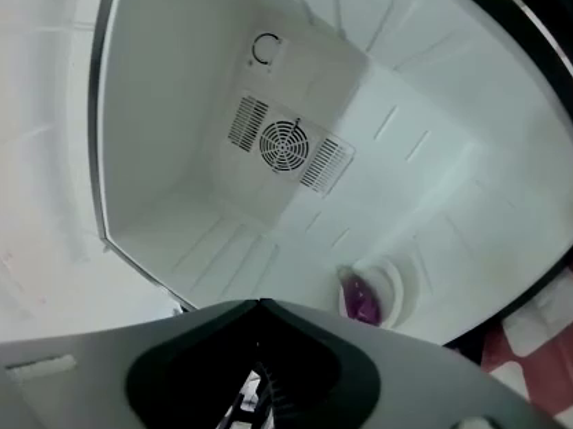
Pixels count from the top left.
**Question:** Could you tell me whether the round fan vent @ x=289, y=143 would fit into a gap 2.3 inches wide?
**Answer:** no

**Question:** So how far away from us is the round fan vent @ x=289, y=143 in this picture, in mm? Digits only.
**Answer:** 332

